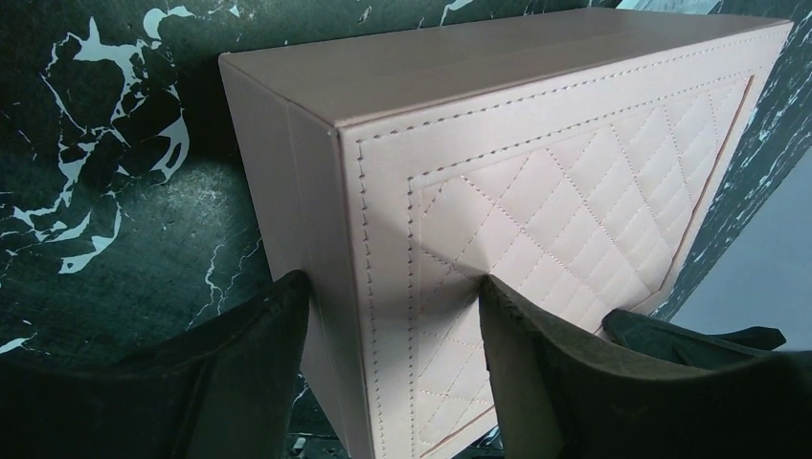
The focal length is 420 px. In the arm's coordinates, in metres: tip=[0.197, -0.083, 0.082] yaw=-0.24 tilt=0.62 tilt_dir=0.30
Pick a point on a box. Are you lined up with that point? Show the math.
Box: at (506, 147)
Going straight down, the gripper lands at: (391, 282)
Offset right in the image ≈ 0.024 m
Offset up in the image ≈ 0.053 m
Image right, in the arm's axes = (cos(yaw), sin(yaw)) = (cos(-0.24), sin(-0.24)) = (0.971, -0.238)
Image up, in the arm's axes = (-sin(yaw), cos(yaw)) = (0.238, 0.971)
Move = offset right × image right + offset up × image up = 0.024 × (0.971, -0.238) + 0.053 × (0.238, 0.971) = (0.036, 0.046) m
Target = tip + move = (0.197, -0.083) + (0.036, 0.046) = (0.233, -0.037) m
Distance to move = √(0.036² + 0.046²) = 0.058 m
Lined up (within 0.02 m)? 0.058 ≥ 0.02, so no
